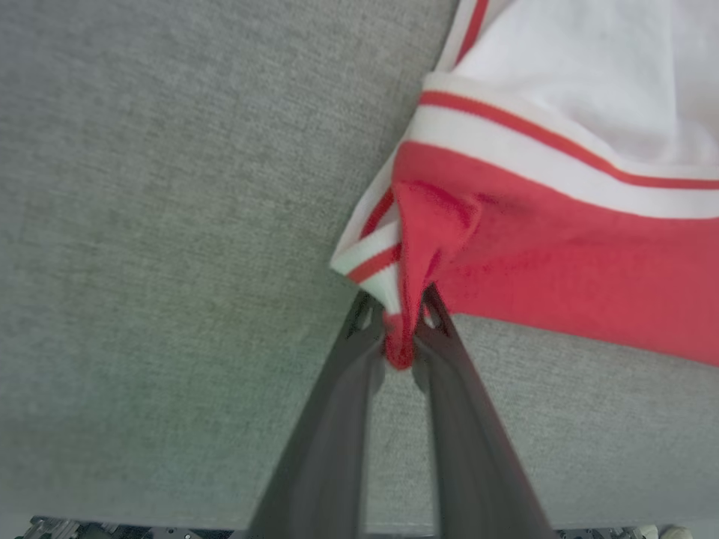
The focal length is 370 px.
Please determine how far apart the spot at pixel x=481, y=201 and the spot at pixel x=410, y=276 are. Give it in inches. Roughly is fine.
They're about 1 in apart.
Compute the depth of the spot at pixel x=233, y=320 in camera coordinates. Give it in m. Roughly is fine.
Maybe 0.10 m.
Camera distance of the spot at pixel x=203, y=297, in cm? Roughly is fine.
About 10 cm.
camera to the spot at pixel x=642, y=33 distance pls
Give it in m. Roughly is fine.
That's 0.10 m.
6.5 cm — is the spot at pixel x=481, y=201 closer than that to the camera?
no
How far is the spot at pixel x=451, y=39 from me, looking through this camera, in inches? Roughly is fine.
Around 4 in.
